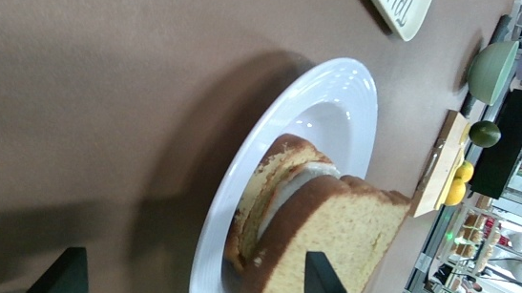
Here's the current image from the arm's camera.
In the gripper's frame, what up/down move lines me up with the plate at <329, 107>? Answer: 2.8 inches up
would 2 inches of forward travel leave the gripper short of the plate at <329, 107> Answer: yep
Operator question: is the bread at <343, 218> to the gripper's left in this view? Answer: nope
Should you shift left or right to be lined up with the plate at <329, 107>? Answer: right
